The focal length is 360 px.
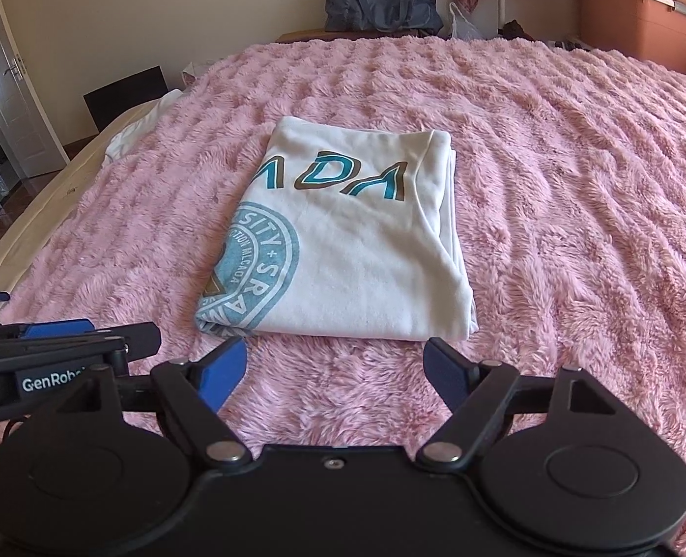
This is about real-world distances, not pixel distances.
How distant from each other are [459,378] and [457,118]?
47.6cm

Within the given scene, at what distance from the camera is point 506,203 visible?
37.3 centimetres

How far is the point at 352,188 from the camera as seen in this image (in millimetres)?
375

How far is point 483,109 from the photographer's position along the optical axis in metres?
0.508

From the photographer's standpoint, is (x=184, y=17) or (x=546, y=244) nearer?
(x=546, y=244)

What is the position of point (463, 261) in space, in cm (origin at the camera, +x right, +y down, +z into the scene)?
(11.0, -1.5, 32.1)

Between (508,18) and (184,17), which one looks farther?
(184,17)

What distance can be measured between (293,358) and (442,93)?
510mm

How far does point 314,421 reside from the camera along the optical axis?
0.815 feet

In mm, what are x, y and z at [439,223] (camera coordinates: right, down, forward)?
(86, -49, 316)

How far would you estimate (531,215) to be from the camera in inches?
14.04

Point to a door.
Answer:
[14, 76]

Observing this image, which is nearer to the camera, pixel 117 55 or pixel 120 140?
pixel 120 140

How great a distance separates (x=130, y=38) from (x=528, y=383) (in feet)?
7.960

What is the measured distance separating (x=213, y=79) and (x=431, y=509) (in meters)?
0.919

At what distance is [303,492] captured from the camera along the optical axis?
0.050 meters

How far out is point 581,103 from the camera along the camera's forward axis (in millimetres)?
467

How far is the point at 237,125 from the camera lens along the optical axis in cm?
56.1
